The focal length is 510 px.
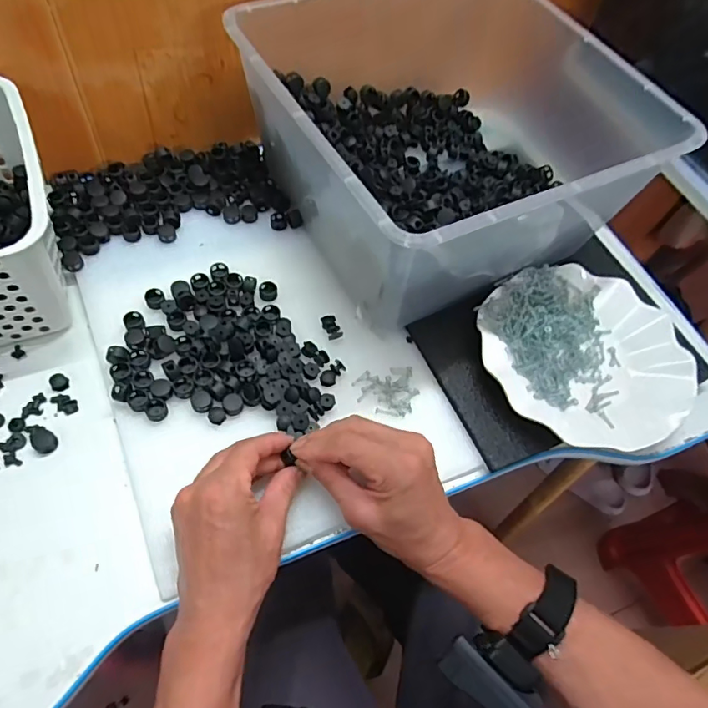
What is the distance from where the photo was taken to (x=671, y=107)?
1.476ft

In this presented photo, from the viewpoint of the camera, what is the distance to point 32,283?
380 mm

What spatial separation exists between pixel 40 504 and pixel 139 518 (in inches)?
2.99

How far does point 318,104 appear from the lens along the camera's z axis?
20.64 inches

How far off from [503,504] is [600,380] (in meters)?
0.709

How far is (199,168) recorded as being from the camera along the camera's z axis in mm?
530

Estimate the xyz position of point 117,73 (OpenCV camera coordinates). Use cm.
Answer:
(-21.9, -25.6, 48.4)

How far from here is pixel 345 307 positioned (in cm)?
47.3

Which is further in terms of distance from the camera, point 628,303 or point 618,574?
point 618,574

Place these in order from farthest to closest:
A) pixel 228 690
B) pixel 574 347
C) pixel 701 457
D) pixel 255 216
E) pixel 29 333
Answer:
pixel 701 457
pixel 255 216
pixel 574 347
pixel 29 333
pixel 228 690

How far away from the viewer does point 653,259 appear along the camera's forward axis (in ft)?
4.465

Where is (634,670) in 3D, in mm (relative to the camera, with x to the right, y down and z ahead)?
(175, 198, 307)

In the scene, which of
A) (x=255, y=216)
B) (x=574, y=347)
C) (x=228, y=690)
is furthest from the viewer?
(x=255, y=216)

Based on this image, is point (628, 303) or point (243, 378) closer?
point (243, 378)

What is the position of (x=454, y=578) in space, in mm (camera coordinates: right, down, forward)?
(69, 155, 339)

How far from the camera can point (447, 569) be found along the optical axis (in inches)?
13.38

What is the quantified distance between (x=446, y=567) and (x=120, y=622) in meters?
0.226

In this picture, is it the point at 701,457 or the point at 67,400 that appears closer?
the point at 67,400

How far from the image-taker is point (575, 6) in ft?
2.109

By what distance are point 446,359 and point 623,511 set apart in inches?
35.41

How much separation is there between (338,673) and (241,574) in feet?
0.711

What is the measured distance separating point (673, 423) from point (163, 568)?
0.423m

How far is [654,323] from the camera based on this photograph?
19.10 inches
